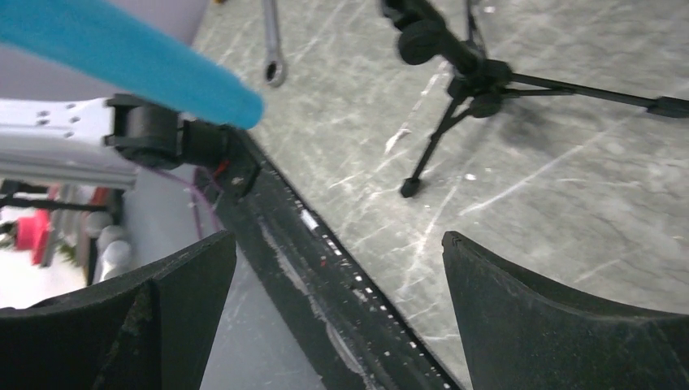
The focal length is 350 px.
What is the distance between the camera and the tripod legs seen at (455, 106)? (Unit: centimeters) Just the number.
25.0
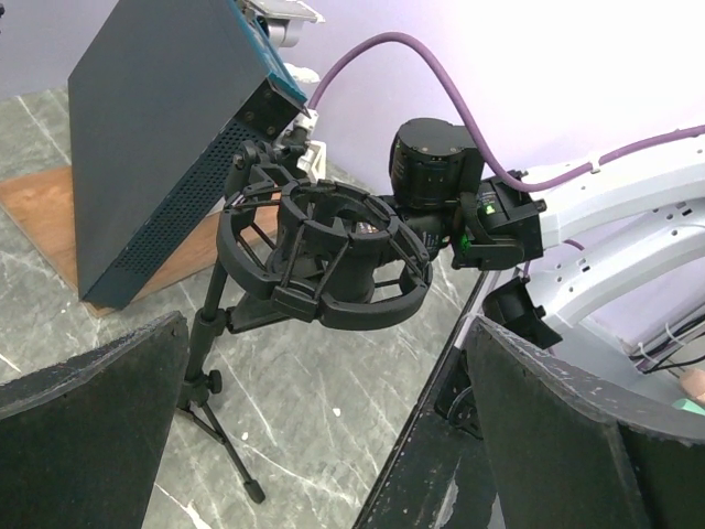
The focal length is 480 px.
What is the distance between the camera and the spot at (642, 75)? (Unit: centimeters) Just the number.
63.3
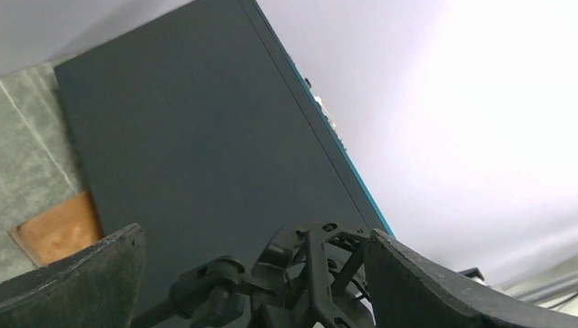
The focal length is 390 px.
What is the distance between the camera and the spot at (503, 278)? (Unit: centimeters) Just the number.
93.0
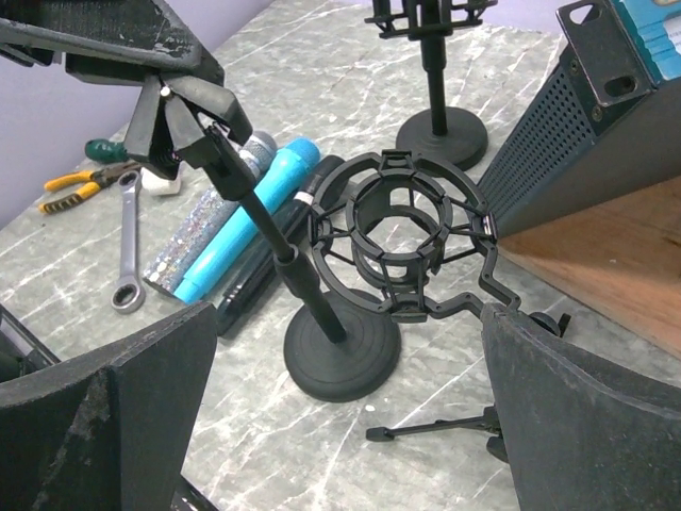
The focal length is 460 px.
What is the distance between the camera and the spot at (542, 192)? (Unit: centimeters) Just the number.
27.6
